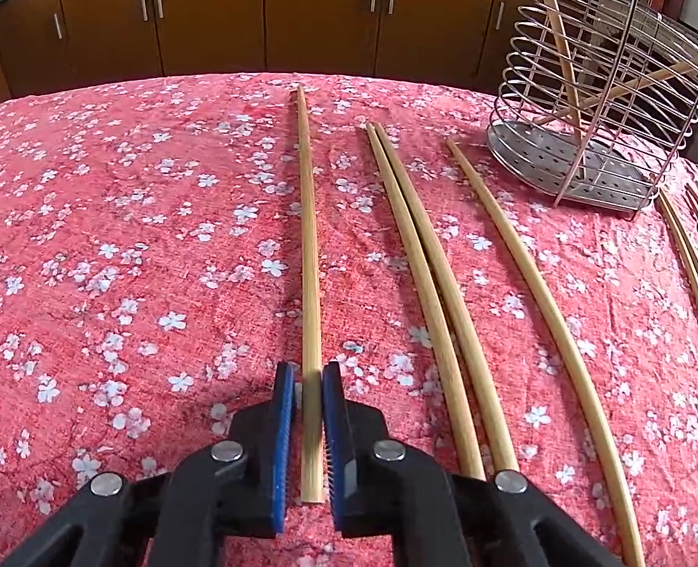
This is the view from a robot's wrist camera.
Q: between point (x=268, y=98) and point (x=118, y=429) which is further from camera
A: point (x=268, y=98)
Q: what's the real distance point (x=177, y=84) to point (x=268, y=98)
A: 87 mm
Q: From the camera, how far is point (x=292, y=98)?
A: 253 mm
